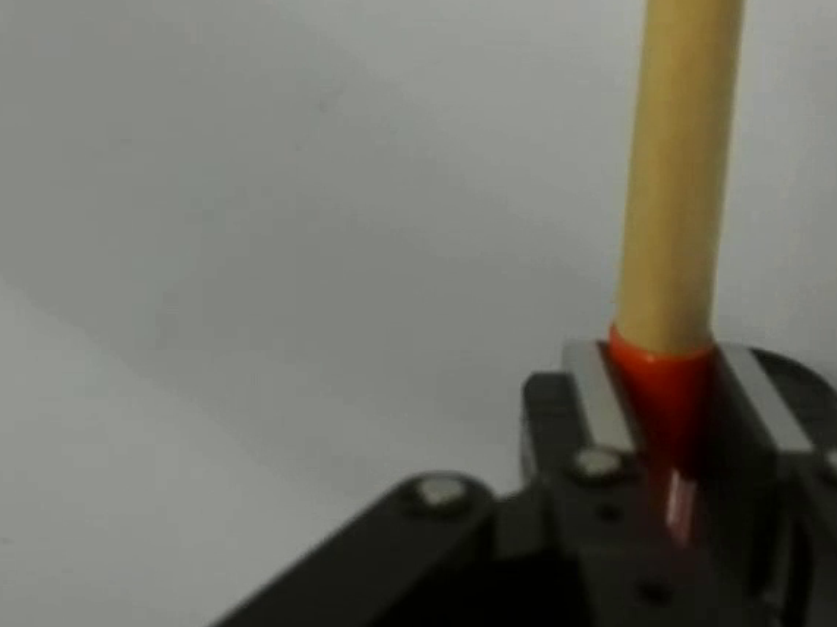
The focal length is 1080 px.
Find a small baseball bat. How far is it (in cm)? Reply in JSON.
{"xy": [689, 72], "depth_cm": 13.9}
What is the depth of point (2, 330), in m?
0.32
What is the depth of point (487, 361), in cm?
29.5
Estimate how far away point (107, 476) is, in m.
0.36
